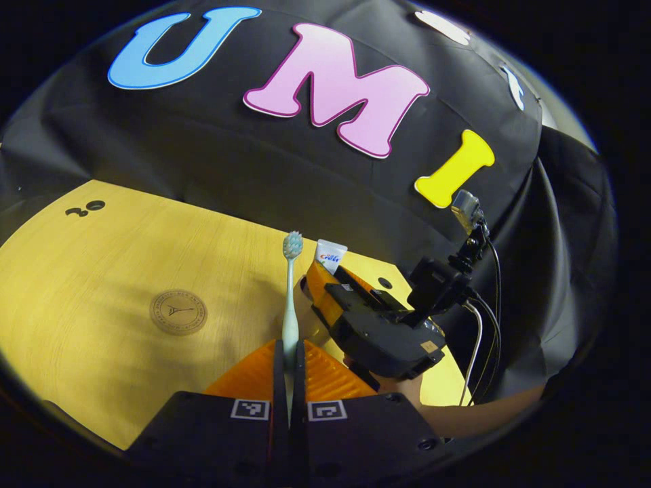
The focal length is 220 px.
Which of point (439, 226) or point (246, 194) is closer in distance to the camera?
point (246, 194)

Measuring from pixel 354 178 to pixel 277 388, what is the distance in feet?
1.705

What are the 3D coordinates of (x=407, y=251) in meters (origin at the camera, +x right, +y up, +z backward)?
(0.296, -0.027, -0.745)

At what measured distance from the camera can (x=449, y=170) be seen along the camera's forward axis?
0.534 metres

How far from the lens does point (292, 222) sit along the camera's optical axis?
23.01 inches

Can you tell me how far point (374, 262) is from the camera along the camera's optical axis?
2.387 feet

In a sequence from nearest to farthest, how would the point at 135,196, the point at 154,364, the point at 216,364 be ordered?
the point at 154,364 → the point at 216,364 → the point at 135,196

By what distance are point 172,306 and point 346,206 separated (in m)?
0.480

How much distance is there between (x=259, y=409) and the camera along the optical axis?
2.19 inches

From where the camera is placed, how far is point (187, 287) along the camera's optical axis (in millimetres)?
302

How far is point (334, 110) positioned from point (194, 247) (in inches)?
17.52

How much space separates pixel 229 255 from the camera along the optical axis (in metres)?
0.423

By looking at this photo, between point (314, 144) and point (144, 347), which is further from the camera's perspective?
point (314, 144)

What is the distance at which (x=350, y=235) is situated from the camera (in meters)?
0.648

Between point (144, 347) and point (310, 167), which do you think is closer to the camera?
point (144, 347)

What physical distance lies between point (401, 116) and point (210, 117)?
43.0 centimetres

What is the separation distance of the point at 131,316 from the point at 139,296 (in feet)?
0.143

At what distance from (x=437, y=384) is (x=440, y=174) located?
23.78 inches

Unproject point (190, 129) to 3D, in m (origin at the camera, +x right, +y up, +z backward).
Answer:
(-0.273, 0.284, -0.333)

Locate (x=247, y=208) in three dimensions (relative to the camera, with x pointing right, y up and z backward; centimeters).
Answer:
(-19.9, 10.5, -52.4)

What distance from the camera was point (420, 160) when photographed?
507mm

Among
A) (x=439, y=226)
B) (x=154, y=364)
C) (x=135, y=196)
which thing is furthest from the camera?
(x=439, y=226)

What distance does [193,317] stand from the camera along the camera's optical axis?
26.2 cm
